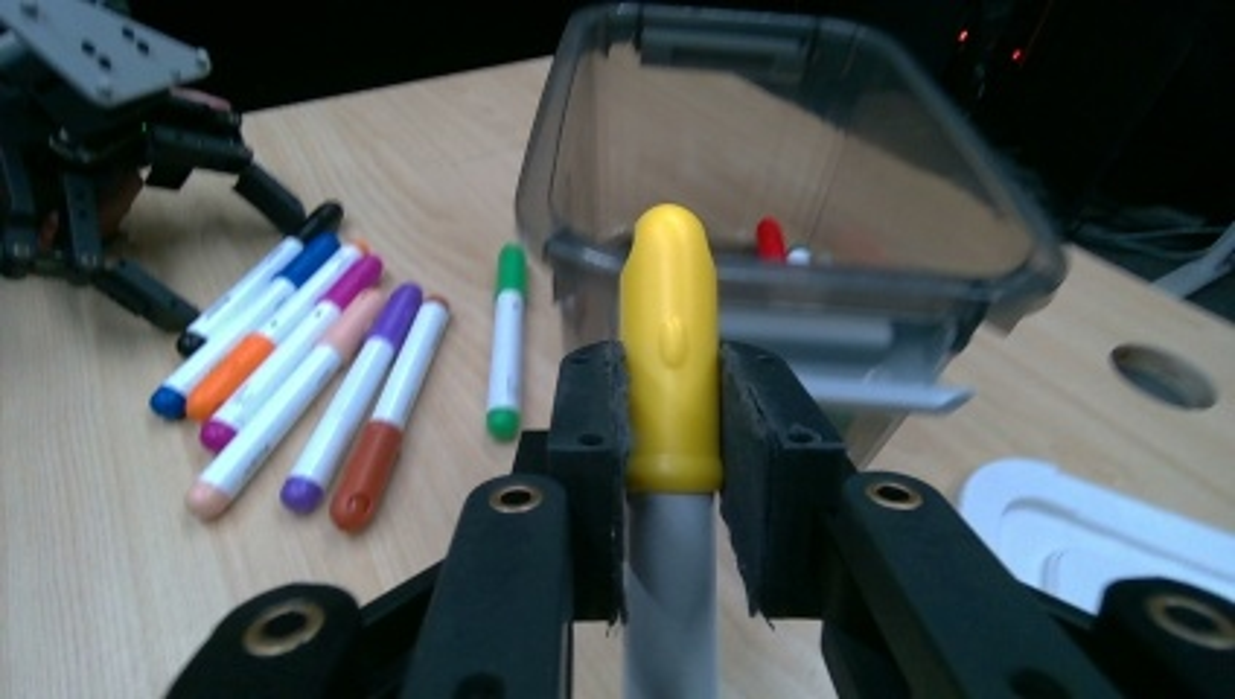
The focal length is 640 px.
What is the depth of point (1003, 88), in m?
1.78
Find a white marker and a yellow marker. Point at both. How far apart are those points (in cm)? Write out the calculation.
White marker: at (237, 461), depth ~ 25.1 cm
Yellow marker: at (671, 330), depth ~ 10.4 cm
Offset across the image ~ 16.7 cm
Depth offset = 25.1 - 10.4 = 14.7 cm
Straight-line distance = sqrt(offset across the image**2 + depth offset**2) = sqrt(16.7**2 + 14.7**2) = 22.2 cm
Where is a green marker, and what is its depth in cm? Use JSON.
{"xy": [511, 263], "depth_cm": 34.9}
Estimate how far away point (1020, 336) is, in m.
0.36
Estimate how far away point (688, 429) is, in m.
0.10
